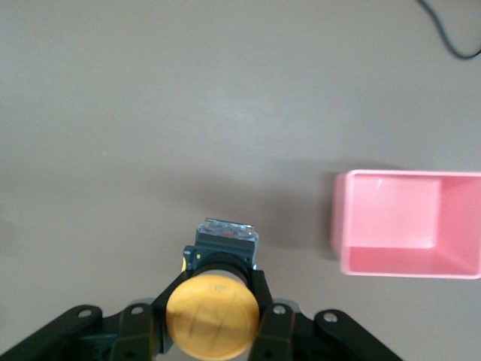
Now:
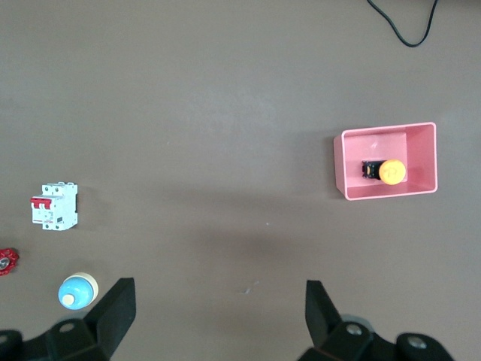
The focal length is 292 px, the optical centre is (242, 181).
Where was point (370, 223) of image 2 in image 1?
[374, 300]
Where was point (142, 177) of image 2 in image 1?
[62, 196]
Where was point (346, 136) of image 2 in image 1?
[355, 177]
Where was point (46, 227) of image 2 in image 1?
out of view
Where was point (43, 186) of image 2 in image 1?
out of view
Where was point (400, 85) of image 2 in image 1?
[440, 112]
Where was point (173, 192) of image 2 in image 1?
[103, 221]
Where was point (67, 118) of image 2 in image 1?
out of view
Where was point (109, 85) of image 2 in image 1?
[29, 61]
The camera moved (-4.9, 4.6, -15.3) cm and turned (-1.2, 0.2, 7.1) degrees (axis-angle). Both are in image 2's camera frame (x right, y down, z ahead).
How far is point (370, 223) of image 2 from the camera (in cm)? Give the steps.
In image 1: (374, 300)
Lens distortion: small
With the camera's turn undone = (374, 300) rotated by (1.2, -0.2, -7.1) degrees = (385, 276)
Shift in y = 276 − 223 = 53 px
Pixels from centre = 276 − 181 = 95 px
Depth = (focal length × move down − pixels from centre × move ahead) / shift = (292 × 4.6 − 95 × (-15.3)) / 53 = (1343.2 − (-1453.5)) / 53 = 2796.7 / 53 = 52.8 cm
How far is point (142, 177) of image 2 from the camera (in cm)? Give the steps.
In image 1: (62, 196)
Lens distortion: small
With the camera's turn undone = (62, 196) rotated by (1.2, -0.2, -7.1) degrees = (64, 212)
Shift in x = 64 − 142 = -78 px
Pixels from centre = 64 − 242 = -178 px
Depth = (focal length × move right − pixels from centre × move ahead) / shift = (292 × (-4.9) − (-178) × (-15.3)) / (-78) = (-1430.8 − 2723.4) / (-78) = -4154.2 / (-78) = 53.3 cm
